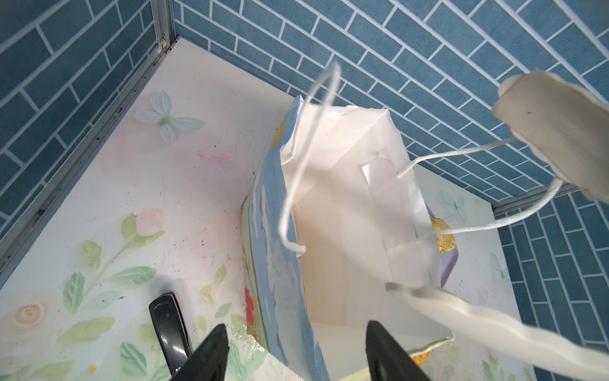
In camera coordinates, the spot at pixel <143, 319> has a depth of 30.3 centimeters.
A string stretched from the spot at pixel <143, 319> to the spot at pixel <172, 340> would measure 6.4 centimeters.
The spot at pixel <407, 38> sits 44.8 centimeters from the camera.
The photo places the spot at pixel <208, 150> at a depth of 43.1 centimeters.
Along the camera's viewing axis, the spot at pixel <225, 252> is 37.4 centimeters out.
